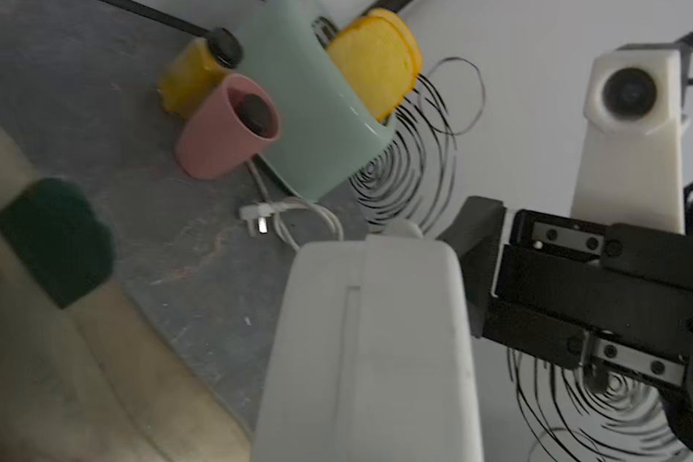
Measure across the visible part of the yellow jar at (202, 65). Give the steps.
Real size ~ 11.3 cm
Edge pixels: (163, 107), (232, 34)
Apparent size = sqrt((232 - 163)**2 + (107 - 34)**2) = 100 px
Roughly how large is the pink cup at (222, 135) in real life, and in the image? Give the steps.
Real size ~ 12.1 cm
Edge pixels: (187, 172), (265, 93)
Apparent size = sqrt((265 - 187)**2 + (172 - 93)**2) = 111 px
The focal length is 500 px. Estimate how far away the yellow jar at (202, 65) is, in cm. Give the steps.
Distance = focal length * real size / apparent size = 500 * 11.3 / 100 = 56.5 cm
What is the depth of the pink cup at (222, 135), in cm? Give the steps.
Distance = focal length * real size / apparent size = 500 * 12.1 / 111 = 54.5 cm
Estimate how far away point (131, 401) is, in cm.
18.8
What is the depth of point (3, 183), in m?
0.167
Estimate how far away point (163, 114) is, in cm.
56.8
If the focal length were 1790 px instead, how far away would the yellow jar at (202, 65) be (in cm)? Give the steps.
Distance = focal length * real size / apparent size = 1790 * 11.3 / 100 = 202.3 cm
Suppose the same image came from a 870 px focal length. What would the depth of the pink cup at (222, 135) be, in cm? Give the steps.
Distance = focal length * real size / apparent size = 870 * 12.1 / 111 = 94.8 cm
